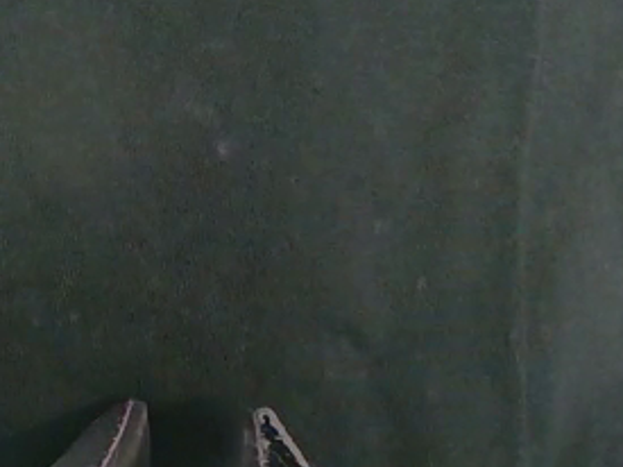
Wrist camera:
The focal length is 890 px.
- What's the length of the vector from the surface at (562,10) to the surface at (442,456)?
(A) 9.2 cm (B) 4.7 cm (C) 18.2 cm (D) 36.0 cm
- A
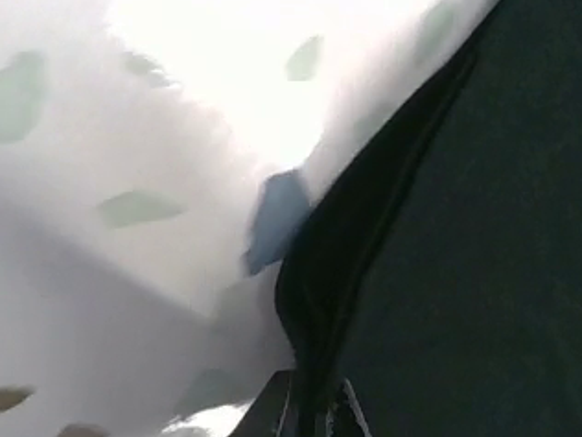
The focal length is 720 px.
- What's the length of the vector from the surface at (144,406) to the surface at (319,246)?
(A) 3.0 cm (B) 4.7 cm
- B
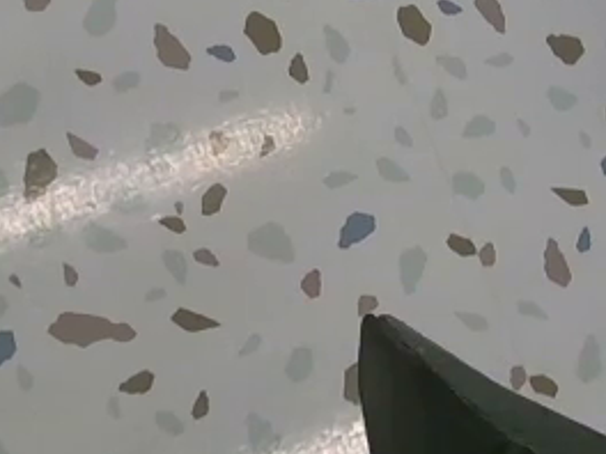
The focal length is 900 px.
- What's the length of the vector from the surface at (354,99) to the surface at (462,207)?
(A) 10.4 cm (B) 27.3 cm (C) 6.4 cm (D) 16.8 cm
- C
